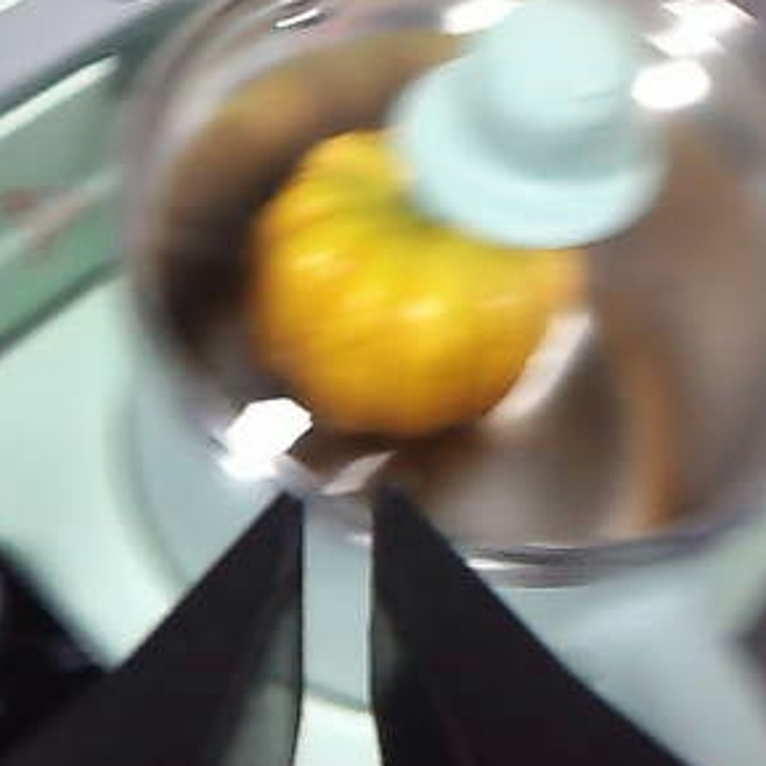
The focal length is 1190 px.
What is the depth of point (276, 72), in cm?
28.7
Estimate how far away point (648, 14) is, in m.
0.28
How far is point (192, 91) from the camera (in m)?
0.26
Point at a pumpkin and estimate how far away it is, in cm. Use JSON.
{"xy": [398, 322], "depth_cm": 27.5}
